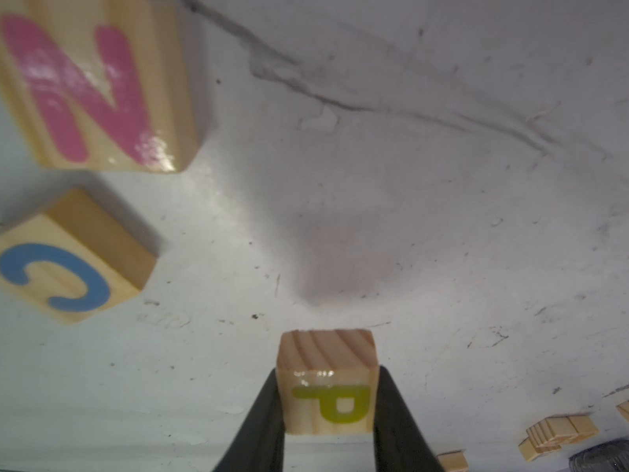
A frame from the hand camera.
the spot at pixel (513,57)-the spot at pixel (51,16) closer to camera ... The spot at pixel (51,16).
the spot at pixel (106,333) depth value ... 113 mm.
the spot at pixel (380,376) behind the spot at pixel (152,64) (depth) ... 36 mm.
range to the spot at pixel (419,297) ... 120 mm.
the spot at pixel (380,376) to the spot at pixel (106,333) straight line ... 109 mm.
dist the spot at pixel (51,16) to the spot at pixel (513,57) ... 97 mm.
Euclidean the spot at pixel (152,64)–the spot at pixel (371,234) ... 74 mm.
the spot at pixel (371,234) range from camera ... 95 mm.
